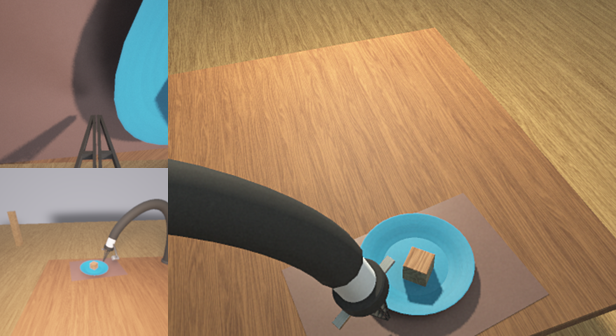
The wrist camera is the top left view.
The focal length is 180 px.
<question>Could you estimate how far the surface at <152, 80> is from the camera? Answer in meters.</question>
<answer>I'd say 0.126 m.</answer>
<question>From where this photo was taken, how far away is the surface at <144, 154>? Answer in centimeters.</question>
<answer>Around 24.6 cm.</answer>
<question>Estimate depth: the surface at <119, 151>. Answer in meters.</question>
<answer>It's roughly 0.217 m from the lens.</answer>
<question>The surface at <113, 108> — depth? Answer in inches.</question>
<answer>Around 6.1 in.</answer>
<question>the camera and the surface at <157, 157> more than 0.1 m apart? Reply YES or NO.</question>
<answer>YES</answer>
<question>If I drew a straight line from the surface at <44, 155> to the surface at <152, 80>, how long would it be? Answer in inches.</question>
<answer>approx 4.9 in</answer>
